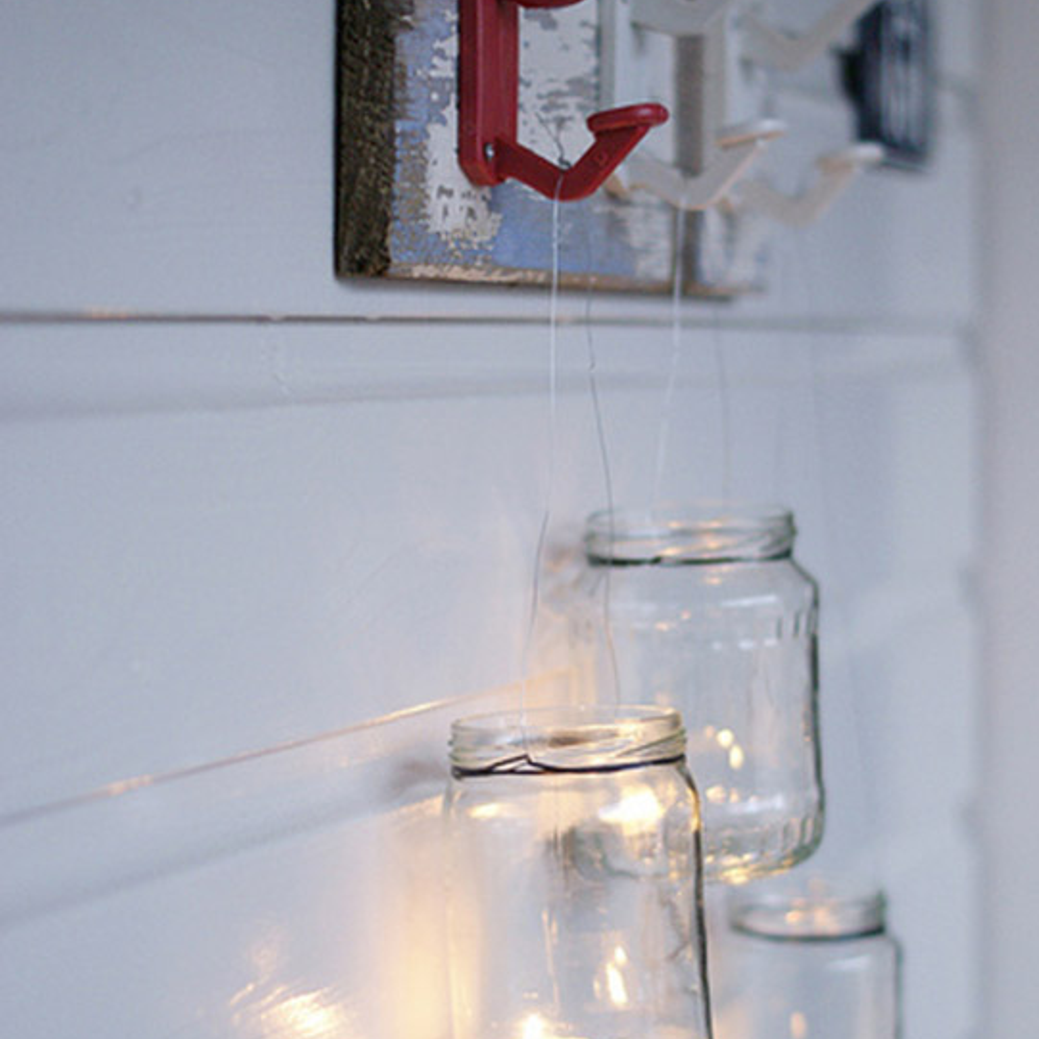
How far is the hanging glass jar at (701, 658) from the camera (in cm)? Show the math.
Endpoints: (678, 516), (768, 875)
Physical size ≈ 19.0 cm
Apparent size = √((768 − 678)² + (875 − 516)²) = 370 px
Focal length ≈ 1950 px
Distance from the camera = focal length × physical size / apparent size = 1950 × 19.0 / 370 = 100.1 cm
